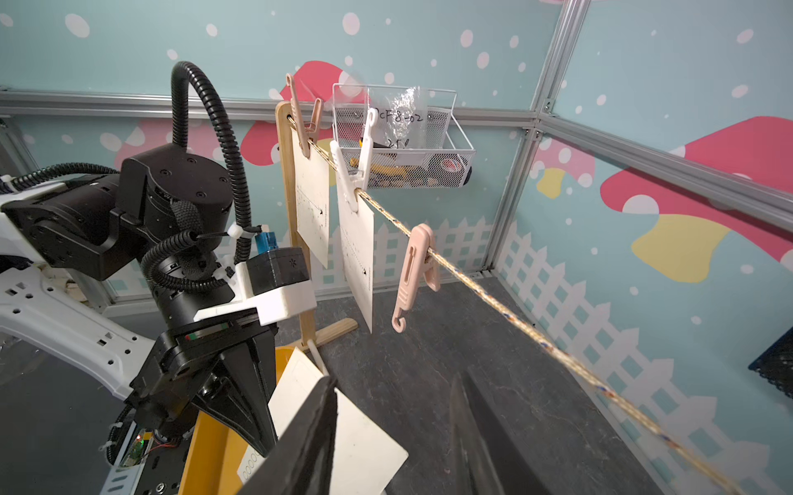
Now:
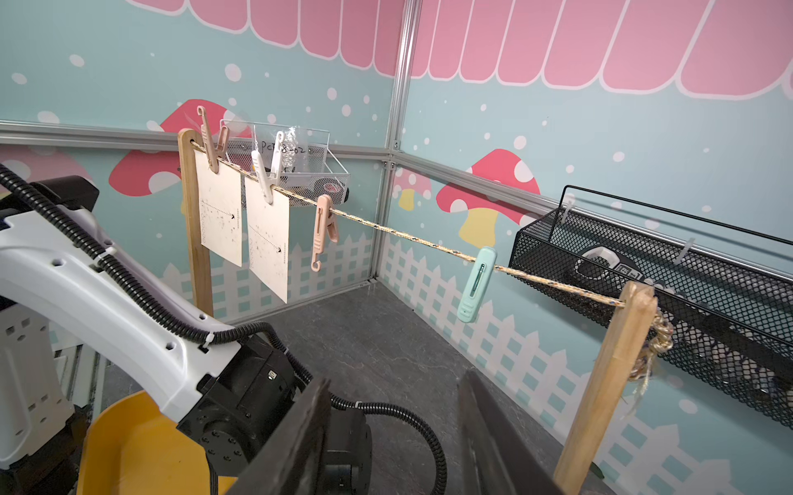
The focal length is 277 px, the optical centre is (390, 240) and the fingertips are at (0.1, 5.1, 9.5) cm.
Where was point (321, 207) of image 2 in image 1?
[414, 244]
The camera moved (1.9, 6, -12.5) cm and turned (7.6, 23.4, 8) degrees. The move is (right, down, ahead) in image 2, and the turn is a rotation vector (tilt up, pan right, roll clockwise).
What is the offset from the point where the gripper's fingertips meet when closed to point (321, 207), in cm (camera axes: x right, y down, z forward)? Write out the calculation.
In image 1: (414, 244)
Lens distortion: small
Corrected for the turn = (414, 244) rotated by (-7.6, -23.4, -8) degrees = (301, 287)
Parallax in y = 287 − 207 = 80 px
Pixels from centre = 287 − 240 = 47 px
Depth = (focal length × move down − pixels from centre × move ahead) ÷ parallax = (277 × 6 − 47 × (-12.5)) ÷ 80 = (1662 − (-587.5)) ÷ 80 = 2249.5 ÷ 80 = 28.1 cm
Right of the camera ≈ -7.0 cm
Down from the camera ≈ -3.1 cm
Offset = (right, down, depth) − fingertips = (-7.0, -3.1, 28.1) − (0.1, 5.1, 9.5) = (-7.1, -8.2, 18.6) cm
Between the fingers? no
